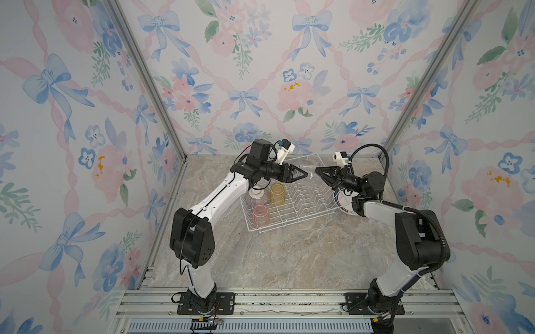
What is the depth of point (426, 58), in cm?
84.9
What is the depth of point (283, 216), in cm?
97.6
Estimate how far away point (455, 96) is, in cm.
79.2
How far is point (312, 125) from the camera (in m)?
1.107
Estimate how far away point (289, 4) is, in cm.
72.8
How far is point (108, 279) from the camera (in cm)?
69.6
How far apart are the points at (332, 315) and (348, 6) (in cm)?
109.2
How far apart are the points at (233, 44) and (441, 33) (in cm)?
78.7
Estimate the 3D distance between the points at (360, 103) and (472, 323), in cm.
94.8
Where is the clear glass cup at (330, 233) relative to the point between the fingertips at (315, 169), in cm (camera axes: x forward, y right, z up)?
15.2, 10.1, -27.9
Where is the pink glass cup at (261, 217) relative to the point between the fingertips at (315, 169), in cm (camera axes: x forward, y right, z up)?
9.7, -20.5, -19.8
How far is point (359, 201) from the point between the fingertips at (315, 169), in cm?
19.0
